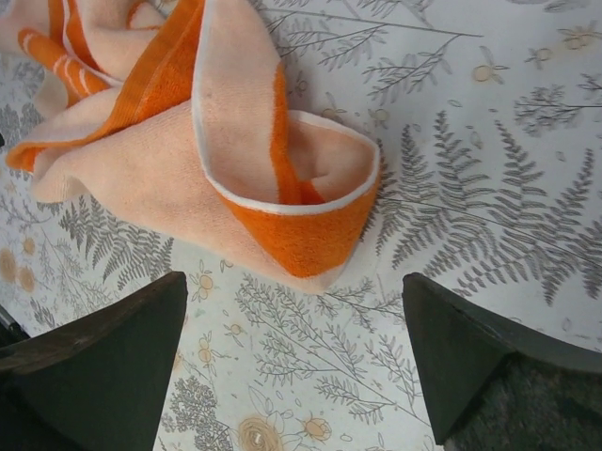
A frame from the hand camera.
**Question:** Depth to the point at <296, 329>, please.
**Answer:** About 28.1 centimeters.

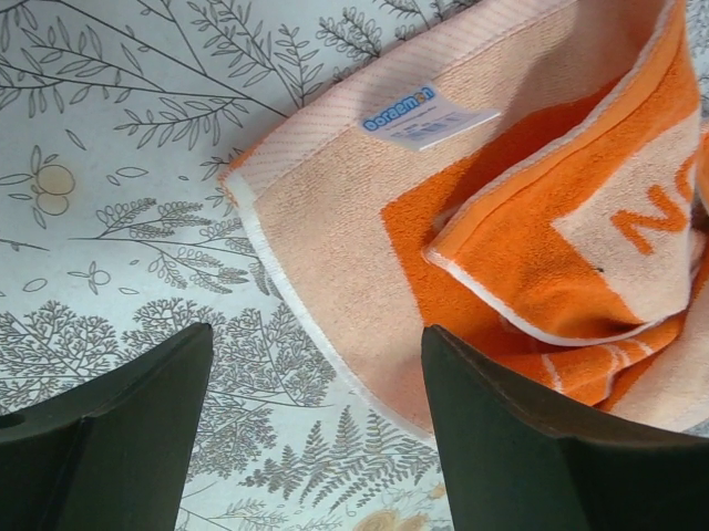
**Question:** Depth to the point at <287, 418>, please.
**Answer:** About 23.9 centimeters.

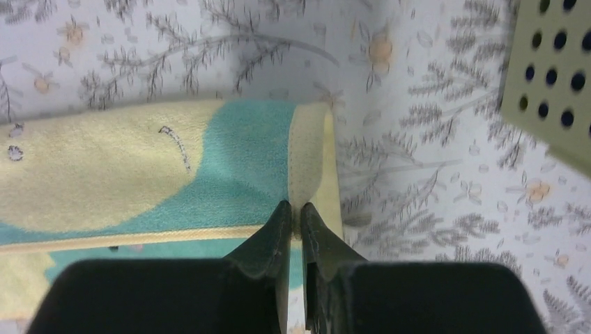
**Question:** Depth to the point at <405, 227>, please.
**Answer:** About 21.7 centimeters.

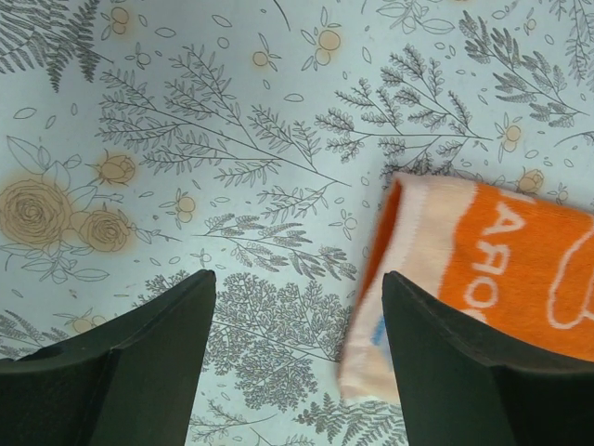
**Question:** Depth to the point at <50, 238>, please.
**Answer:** About 24.4 centimeters.

